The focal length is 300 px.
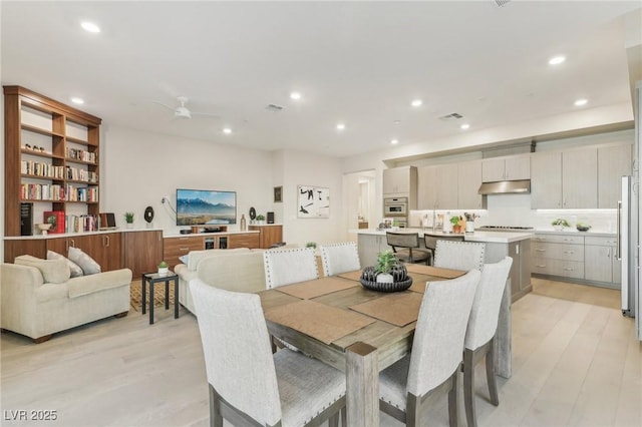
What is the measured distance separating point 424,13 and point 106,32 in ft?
9.23

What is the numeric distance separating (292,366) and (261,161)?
6925 mm

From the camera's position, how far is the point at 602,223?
5297 mm

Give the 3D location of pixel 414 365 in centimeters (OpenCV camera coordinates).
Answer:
(40, 65, 129)

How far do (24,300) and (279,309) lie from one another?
292cm

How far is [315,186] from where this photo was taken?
8.32 metres

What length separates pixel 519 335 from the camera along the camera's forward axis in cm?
306

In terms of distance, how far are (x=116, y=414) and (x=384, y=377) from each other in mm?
1689

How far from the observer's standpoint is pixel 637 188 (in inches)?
110

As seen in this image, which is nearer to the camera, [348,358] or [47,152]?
[348,358]

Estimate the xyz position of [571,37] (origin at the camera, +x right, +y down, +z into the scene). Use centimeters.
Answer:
(234, -165, 283)

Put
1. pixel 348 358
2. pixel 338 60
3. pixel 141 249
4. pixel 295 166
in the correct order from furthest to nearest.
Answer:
1. pixel 295 166
2. pixel 141 249
3. pixel 338 60
4. pixel 348 358

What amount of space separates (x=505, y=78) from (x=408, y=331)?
147 inches

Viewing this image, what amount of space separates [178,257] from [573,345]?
622 cm

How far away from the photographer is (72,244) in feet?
14.8

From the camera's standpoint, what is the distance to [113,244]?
5238 millimetres

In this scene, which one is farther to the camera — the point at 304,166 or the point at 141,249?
the point at 304,166

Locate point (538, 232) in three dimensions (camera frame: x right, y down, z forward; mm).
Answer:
(3951, 338, 5516)

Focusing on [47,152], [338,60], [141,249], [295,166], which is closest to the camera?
[338,60]

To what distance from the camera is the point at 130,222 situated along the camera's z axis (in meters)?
5.70

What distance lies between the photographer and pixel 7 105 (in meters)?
3.95

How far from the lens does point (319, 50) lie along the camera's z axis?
3.07 m

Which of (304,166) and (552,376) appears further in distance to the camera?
(304,166)
